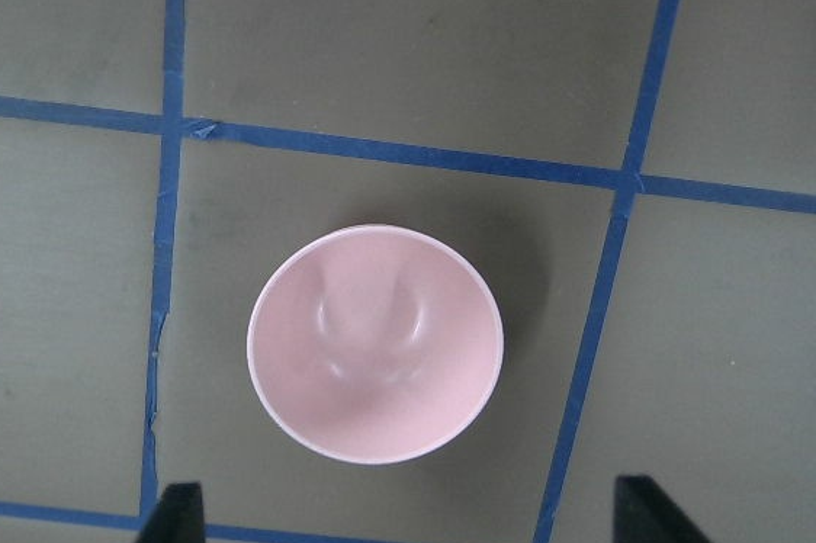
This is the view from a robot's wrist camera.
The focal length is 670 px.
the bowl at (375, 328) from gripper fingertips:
0.21 metres
